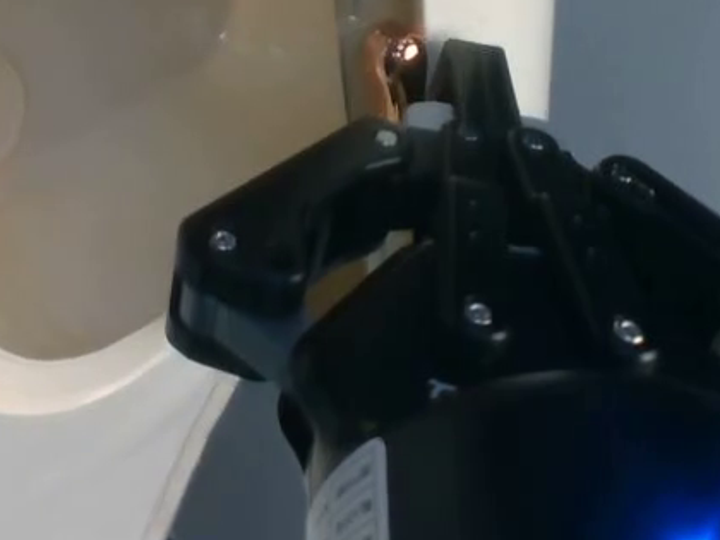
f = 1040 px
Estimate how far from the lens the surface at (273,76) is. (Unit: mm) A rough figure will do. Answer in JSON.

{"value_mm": 524}

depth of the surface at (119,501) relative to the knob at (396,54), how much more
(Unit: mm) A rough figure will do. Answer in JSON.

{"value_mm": 436}

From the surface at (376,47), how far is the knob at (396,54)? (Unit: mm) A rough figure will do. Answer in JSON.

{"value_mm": 5}

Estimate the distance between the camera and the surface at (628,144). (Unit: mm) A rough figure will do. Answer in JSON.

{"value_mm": 1184}

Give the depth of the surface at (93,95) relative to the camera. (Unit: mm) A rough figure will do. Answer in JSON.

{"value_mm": 502}

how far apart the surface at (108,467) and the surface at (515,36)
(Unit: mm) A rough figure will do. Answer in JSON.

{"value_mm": 466}

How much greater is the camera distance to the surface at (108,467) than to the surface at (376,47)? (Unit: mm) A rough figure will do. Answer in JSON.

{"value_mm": 413}

